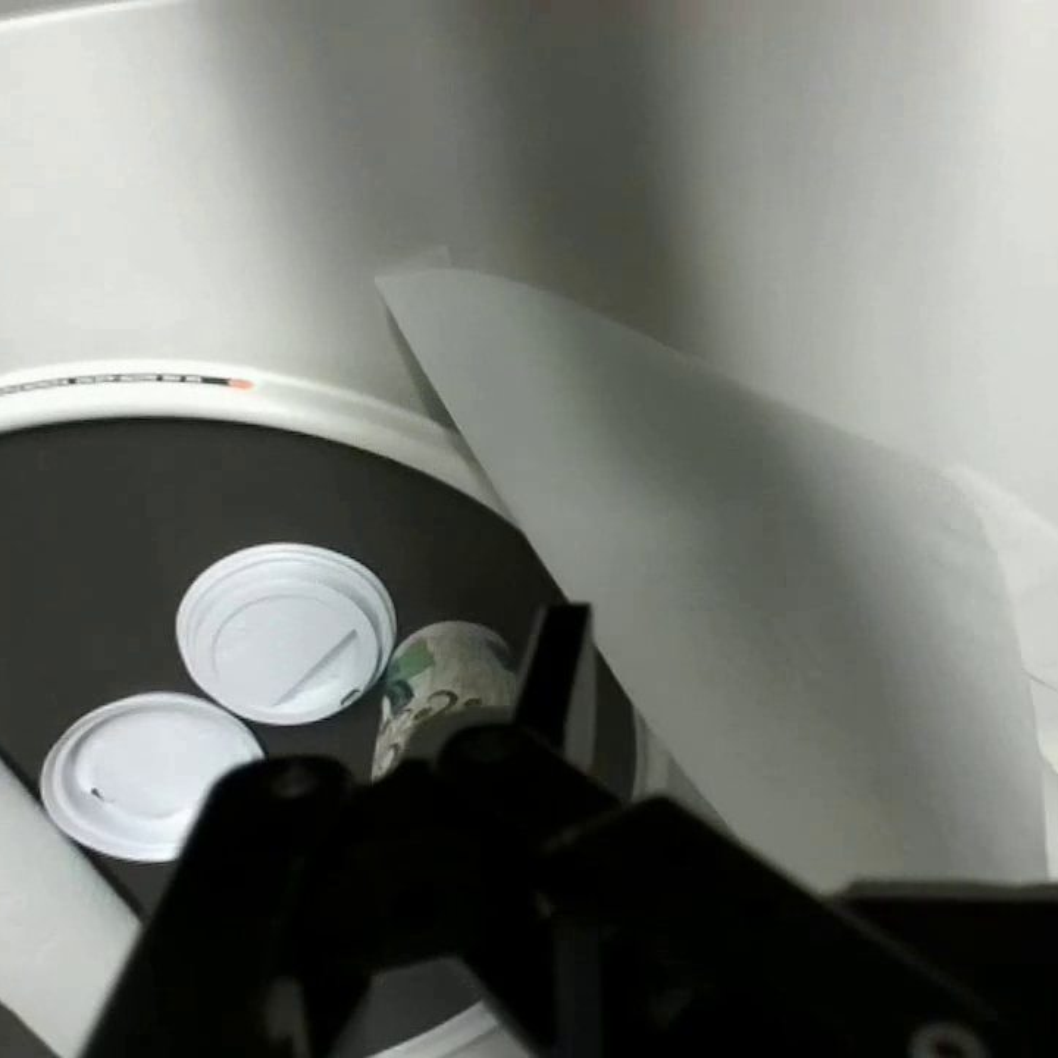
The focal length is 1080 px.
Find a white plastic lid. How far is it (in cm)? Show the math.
Location: (287, 612)
Edge pixels: (177, 634), (394, 634)
Size in the image = 394 - 177 = 217 px
True size: about 9.0 cm
Distance from the camera = focal length * true size / size in the image = 1080 * 9.0 / 217 = 44.8 cm
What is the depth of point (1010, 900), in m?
0.095
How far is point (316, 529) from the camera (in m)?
0.467
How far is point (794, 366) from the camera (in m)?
0.500
